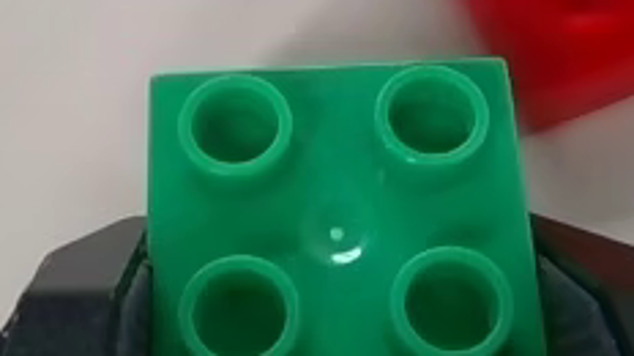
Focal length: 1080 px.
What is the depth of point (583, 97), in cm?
11.0
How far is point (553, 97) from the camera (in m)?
0.108
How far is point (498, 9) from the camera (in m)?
0.109
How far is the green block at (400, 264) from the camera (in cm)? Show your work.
Actual size ≈ 3.0 cm
Edges: (155, 276), (534, 258)
Size in the image = √((534 − 155)² + (276 − 258)²) = 379 px
Depth = focal length × actual size ÷ size in the image = 1080 × 3.0 ÷ 379 = 8.5 cm
